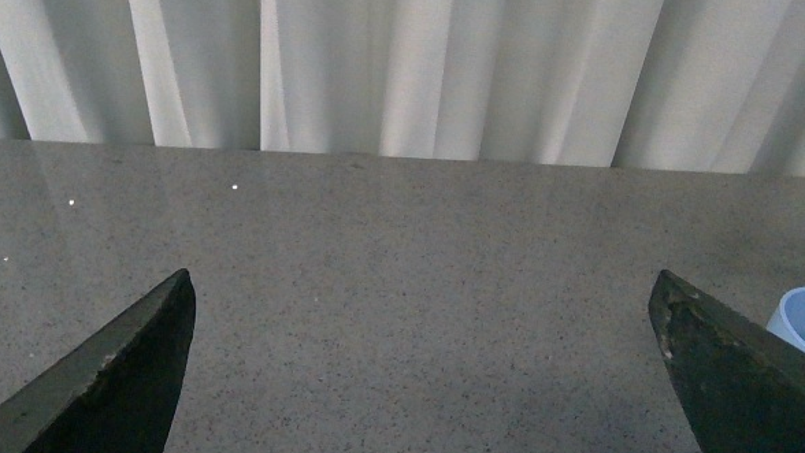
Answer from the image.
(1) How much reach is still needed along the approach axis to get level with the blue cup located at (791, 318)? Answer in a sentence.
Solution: Moving straight along its axis, the tool tip reaches the level of the blue cup located at (791, 318) after 17.9 centimeters.
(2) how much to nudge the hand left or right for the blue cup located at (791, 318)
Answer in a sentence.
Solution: Measured sideways from the fingers, the position of the blue cup located at (791, 318) is 26.7 centimeters right.
